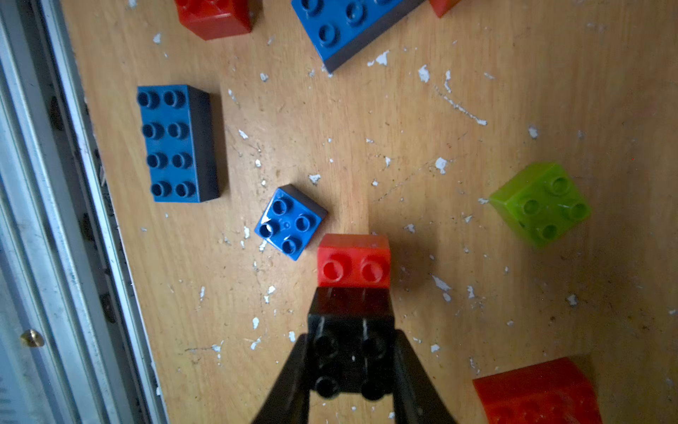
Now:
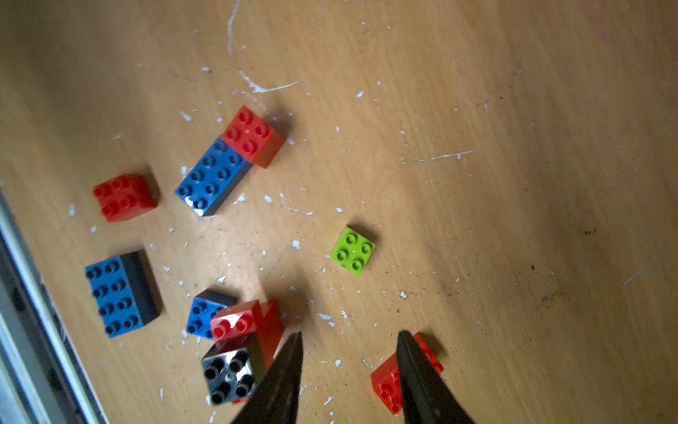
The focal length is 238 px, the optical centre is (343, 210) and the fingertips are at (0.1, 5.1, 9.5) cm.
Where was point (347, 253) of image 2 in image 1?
[536, 207]
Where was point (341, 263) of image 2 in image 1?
[521, 219]
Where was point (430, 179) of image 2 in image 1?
out of view
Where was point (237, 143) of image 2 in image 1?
out of view
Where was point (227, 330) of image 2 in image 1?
[345, 272]
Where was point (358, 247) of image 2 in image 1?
[561, 204]
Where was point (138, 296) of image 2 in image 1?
[200, 159]
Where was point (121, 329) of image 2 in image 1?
[171, 195]
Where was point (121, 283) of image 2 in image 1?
[182, 129]
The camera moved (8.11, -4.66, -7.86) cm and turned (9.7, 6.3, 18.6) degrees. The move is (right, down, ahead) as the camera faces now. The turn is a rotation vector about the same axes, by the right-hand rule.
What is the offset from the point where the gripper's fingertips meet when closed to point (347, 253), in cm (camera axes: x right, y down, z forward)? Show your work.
Same point in image 1: (536, 207)
Lens distortion: small
With the camera's turn undone = (536, 207) rotated by (-9.7, -6.3, -18.6) degrees = (491, 193)
Parallax in x = 491 - 347 = 144 px
Pixels from centre = 491 - 343 = 148 px
Depth = (focal length * move right - pixels from centre * move ahead) / parallax = (238 * 8.11 - 148 * (-7.86)) / 144 = (1930.18 - (-1163.28)) / 144 = 3093.46 / 144 = 21.5 cm
Right of the camera: about 0.4 cm
Down from the camera: about 3.7 cm
From the fingertips = (right, down, depth) - fingertips = (0.4, 3.7, 21.5) - (0.1, 5.1, 9.5) = (0.3, -1.4, 12.0) cm
Would closing now pinch that exact spot? no
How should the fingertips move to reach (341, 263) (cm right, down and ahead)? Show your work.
Same point in image 1: (521, 219)
Lens distortion: small
With the camera's turn undone = (521, 219) rotated by (-9.7, -6.3, -18.6) degrees = (484, 207)
Parallax in x = 484 - 341 = 143 px
Pixels from centre = 484 - 343 = 141 px
Depth = (focal length * move right - pixels from centre * move ahead) / parallax = (238 * 8.11 - 141 * (-7.86)) / 143 = (1930.18 - (-1108.26)) / 143 = 3038.44 / 143 = 21.2 cm
Right of the camera: about -0.2 cm
Down from the camera: about 4.4 cm
From the fingertips = (right, down, depth) - fingertips = (-0.2, 4.4, 21.2) - (0.1, 5.1, 9.5) = (-0.3, -0.7, 11.7) cm
Would closing now pinch that exact spot? no
